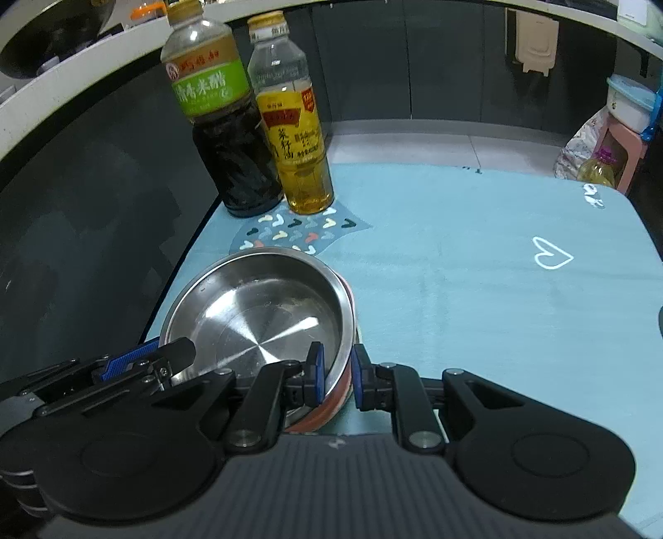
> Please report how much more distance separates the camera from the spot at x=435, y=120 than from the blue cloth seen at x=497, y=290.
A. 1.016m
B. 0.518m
A. 1.016m
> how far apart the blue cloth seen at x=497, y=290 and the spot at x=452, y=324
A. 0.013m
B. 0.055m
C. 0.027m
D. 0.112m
B. 0.055m
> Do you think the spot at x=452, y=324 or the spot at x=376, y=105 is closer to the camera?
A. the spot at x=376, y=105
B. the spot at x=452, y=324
B. the spot at x=452, y=324
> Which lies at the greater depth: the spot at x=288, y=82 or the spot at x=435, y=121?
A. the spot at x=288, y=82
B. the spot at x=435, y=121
B. the spot at x=435, y=121
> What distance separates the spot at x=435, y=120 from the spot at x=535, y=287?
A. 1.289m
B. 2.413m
A. 1.289m
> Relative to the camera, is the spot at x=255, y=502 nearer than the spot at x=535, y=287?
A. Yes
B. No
A. Yes
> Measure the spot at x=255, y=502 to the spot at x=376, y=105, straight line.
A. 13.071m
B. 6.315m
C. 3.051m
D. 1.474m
D. 1.474m
